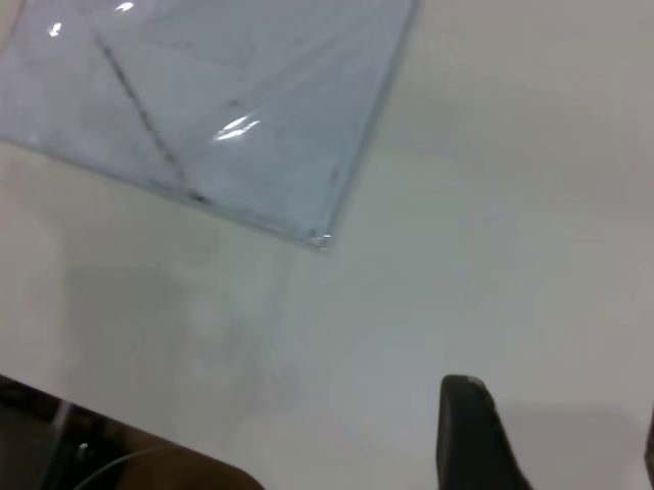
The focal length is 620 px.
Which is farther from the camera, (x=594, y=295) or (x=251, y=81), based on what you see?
(x=251, y=81)

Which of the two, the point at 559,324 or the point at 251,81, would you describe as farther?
the point at 251,81

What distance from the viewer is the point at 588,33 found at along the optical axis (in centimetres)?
43.2

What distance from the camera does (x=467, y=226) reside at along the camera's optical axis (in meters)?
0.415

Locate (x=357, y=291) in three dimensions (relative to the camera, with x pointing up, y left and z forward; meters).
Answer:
(-0.028, -0.024, 0.418)

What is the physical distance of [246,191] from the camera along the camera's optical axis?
1.470 feet

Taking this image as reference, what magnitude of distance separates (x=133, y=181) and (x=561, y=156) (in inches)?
11.95

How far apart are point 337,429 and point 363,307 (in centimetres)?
8.0

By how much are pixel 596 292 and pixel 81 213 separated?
36.3 centimetres

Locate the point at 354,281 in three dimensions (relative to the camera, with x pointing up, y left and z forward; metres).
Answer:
(-0.021, -0.022, 0.420)

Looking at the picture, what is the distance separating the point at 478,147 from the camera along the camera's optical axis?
426mm

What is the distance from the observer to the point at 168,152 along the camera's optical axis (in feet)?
1.529

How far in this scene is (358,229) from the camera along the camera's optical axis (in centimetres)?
42.8

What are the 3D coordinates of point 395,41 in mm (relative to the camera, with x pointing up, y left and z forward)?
(152, -54, 454)

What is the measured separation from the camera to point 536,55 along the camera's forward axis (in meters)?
0.434

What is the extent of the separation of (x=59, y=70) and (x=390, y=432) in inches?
14.76

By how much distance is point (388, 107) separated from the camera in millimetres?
444

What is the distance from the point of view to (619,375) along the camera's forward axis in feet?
1.240

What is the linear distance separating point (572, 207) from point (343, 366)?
0.181 meters

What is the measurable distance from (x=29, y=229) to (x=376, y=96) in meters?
0.278

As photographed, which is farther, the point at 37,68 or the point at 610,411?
the point at 37,68
